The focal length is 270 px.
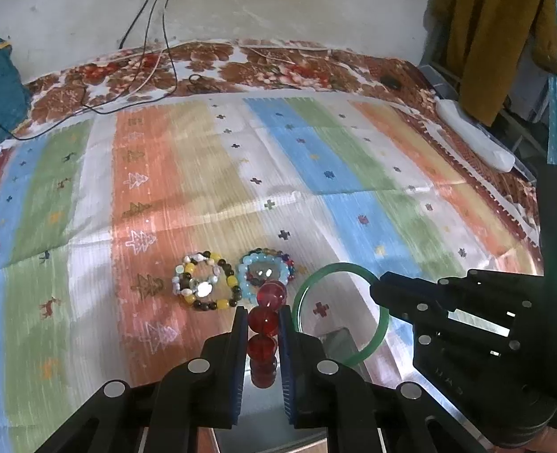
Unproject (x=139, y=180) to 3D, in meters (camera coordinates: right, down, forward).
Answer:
(-0.226, -0.079, 0.402)

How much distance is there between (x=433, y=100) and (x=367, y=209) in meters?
0.89

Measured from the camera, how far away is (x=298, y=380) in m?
0.07

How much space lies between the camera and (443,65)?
1.00 meters

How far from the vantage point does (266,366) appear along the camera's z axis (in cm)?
11.6

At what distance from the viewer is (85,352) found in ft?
0.70

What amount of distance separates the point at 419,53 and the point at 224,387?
155.1cm

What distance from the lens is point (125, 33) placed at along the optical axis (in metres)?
0.65

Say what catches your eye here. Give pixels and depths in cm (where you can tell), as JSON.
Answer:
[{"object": "metal tray", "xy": [270, 440], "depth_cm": 20.3}, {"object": "bed", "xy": [168, 186], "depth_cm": 40.5}, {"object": "red bead bracelet", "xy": [266, 320]}]

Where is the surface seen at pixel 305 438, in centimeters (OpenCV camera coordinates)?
(3.1, 20.7, 21.0)

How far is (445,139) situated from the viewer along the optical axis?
31.32 inches

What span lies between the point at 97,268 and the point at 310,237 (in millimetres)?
290

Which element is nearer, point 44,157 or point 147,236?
point 147,236

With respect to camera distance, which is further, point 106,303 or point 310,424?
point 106,303

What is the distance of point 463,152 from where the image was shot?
0.77m

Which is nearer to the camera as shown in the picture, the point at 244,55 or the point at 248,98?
the point at 248,98

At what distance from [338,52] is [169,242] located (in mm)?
1045

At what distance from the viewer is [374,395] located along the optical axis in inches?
2.47
